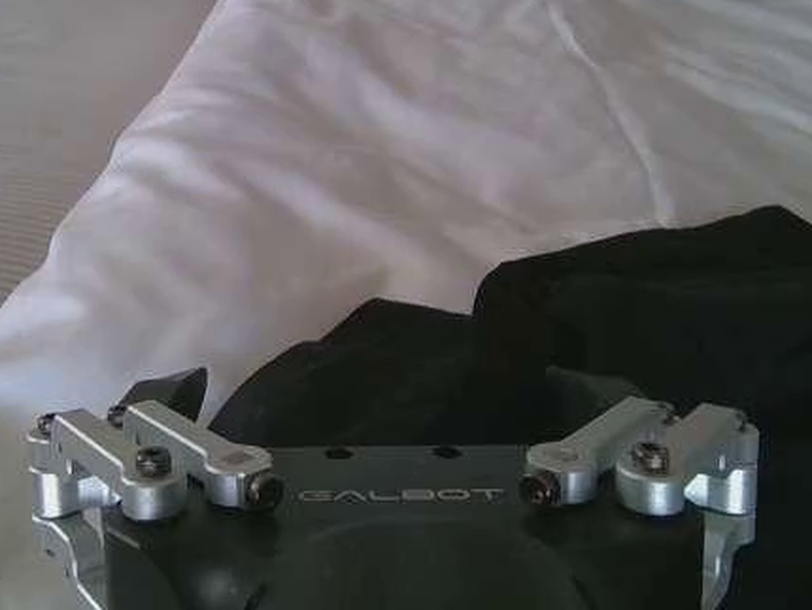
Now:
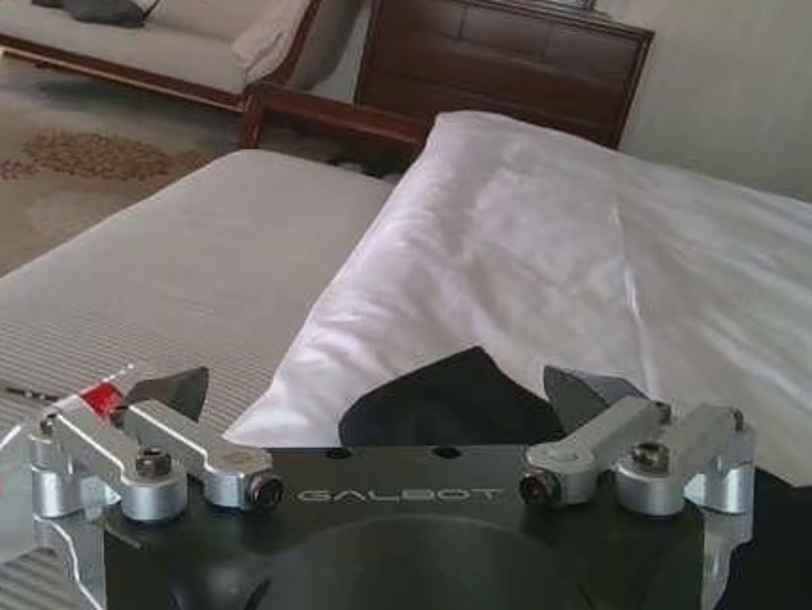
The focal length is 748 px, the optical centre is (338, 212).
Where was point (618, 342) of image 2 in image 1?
[573, 93]
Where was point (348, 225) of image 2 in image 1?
[184, 23]
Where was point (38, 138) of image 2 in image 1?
out of view
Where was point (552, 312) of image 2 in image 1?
[472, 67]
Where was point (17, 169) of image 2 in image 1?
out of view
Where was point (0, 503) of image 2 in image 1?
out of view
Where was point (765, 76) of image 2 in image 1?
out of view
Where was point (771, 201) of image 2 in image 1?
out of view
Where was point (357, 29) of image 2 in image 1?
out of view
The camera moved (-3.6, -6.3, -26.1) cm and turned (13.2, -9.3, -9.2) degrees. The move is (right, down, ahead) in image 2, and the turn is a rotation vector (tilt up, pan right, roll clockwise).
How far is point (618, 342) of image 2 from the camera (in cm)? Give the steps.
Match in image 1: (573, 93)
Lens distortion: small
Corrected for the turn = (573, 93) rotated by (-13.2, 9.3, 9.2) degrees = (717, 316)
Disparity in x = 717 - 618 = 99 px
Pixels from centre = 717 - 338 = 379 px
Depth = (focal length × move right - pixels from centre × move ahead) / disparity = (748 × (-3.6) - 379 × (-26.1)) / 99 = (-2692.8 - (-9891.9)) / 99 = 7199.1 / 99 = 72.7 cm
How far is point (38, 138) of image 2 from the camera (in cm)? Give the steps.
Match in image 1: out of view, so can't triangulate
Depth by eye ≈ 291.7 cm
